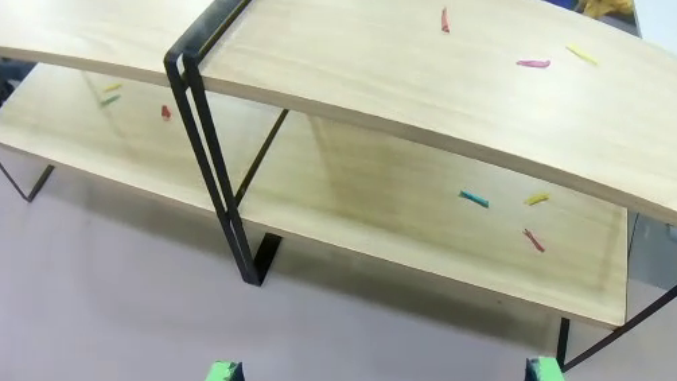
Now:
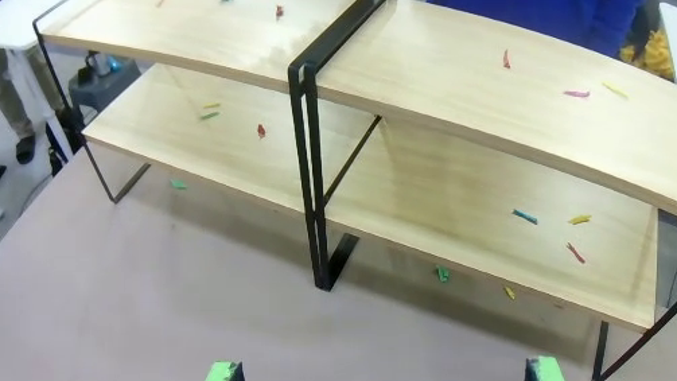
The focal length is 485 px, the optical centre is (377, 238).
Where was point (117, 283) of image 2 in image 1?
[38, 294]
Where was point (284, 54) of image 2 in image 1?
[167, 36]
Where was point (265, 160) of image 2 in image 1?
[172, 150]
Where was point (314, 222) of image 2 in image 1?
[229, 223]
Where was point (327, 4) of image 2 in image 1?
out of view
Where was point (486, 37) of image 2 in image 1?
out of view
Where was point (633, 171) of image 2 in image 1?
[607, 169]
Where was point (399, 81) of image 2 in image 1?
[305, 61]
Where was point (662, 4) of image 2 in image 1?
out of view
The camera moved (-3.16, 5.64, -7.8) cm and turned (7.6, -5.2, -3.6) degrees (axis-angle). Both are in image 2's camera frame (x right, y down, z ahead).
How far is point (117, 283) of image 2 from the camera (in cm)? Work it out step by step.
Same point in image 1: (38, 294)
Lens distortion: too large to triangulate
Depth by eye ~ 66.2 cm
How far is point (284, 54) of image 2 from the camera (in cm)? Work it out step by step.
Same point in image 1: (167, 36)
Lens distortion: too large to triangulate
Depth by eye ~ 42.8 cm
